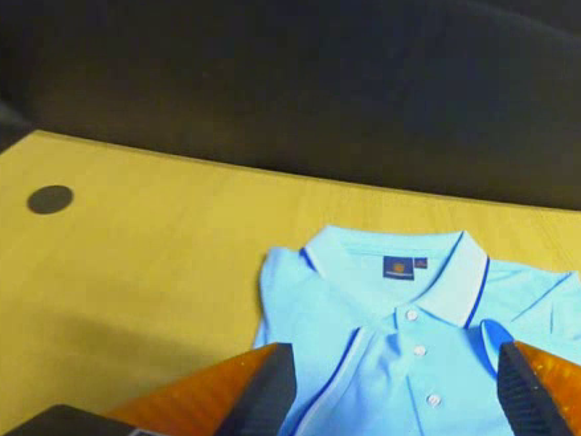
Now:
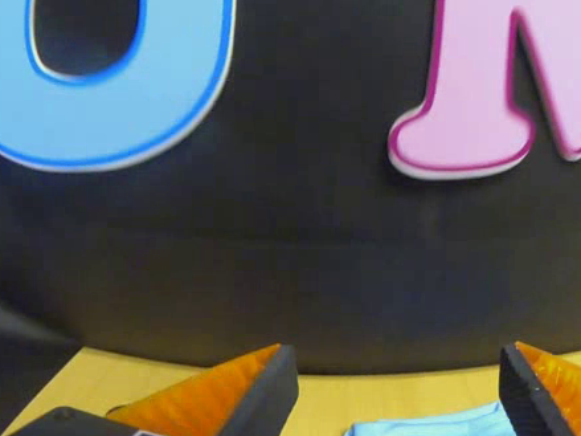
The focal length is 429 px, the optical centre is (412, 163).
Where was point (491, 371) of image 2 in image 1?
[459, 208]
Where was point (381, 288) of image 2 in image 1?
[364, 46]
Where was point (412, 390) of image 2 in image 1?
[367, 204]
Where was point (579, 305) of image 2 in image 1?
[569, 138]
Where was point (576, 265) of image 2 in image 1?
[577, 82]
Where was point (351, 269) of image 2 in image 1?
[337, 14]
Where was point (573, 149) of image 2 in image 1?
out of view
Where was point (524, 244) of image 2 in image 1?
[528, 32]
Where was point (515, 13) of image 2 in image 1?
out of view
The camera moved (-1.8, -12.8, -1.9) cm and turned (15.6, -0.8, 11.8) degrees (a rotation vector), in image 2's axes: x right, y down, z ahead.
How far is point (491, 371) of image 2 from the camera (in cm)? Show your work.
Same point in image 1: (459, 208)
Lens distortion: too large to triangulate
Depth ≈ 47.6 cm
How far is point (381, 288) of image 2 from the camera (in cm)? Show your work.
Same point in image 1: (364, 46)
Lens distortion: too large to triangulate
Depth ≈ 36.1 cm
